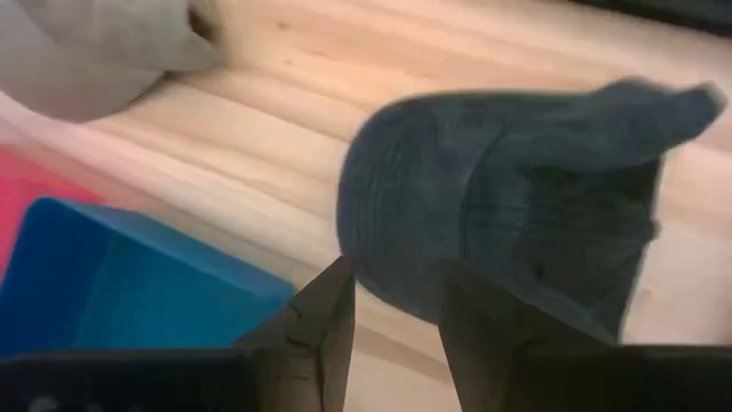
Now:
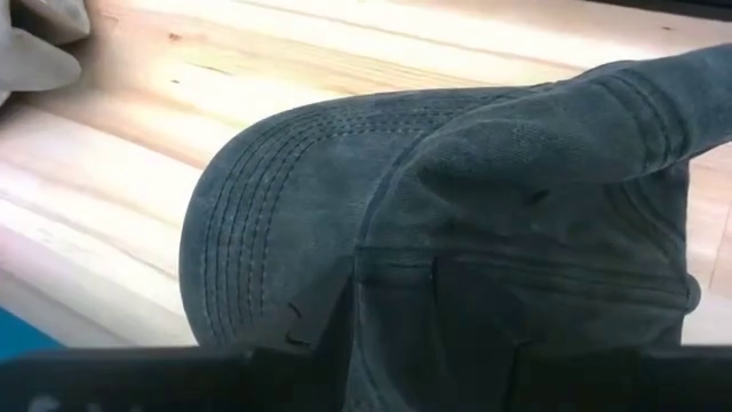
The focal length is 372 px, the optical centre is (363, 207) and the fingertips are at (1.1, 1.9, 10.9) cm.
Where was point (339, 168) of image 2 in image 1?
[447, 153]
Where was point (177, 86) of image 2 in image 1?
[291, 66]
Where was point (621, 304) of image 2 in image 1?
[610, 236]
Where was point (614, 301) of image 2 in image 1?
[606, 234]
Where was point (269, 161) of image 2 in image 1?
[397, 145]
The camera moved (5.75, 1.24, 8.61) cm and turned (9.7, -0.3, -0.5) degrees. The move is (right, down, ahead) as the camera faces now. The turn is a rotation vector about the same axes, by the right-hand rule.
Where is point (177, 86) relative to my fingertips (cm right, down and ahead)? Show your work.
Match in image 1: (291, 66)
Lens distortion: small
With the camera's turn undone = (291, 66) rotated by (-9.7, 0.3, 0.5) degrees = (297, 134)
Parallax in x = 297 - 177 = 120 px
Pixels from centre = 297 - 363 = -66 px
Depth = (focal length × move right - pixels from centre × move ahead) / parallax = (372 × 5.75 - (-66) × 8.61) / 120 = (2139 - (-568.26)) / 120 = 2707.26 / 120 = 22.6 cm
Right of the camera = (x - centre x) × depth / focal length = (177 - 363) × 22.6 / 372 = -11.3 cm
Down from the camera = (y - centre y) × depth / focal length = (86 - 207) × 22.6 / 372 = -7.4 cm
Offset = (right, down, depth) - fingertips = (-11.3, -7.4, 22.6) - (1.1, 1.9, 10.9) = (-12.4, -9.3, 11.7) cm
Would the fingertips close on that exact spot? no
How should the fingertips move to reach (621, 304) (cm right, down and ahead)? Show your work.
Match in image 1: (610, 236)
Lens distortion: small
With the camera's turn undone = (610, 236) rotated by (-9.7, 0.3, 0.5) degrees = (619, 303)
Parallax in x = 619 - 621 = -2 px, too small to triangulate
Depth by eye ≈ 12.5 cm
Right of the camera = (x - centre x) × depth / focal length = (621 - 363) × 12.5 / 372 = 8.7 cm
Down from the camera = (y - centre y) × depth / focal length = (304 - 207) × 12.5 / 372 = 3.3 cm
Offset = (right, down, depth) - fingertips = (8.7, 3.3, 12.5) - (1.1, 1.9, 10.9) = (7.6, 1.4, 1.6) cm
Would the fingertips close on that exact spot? no
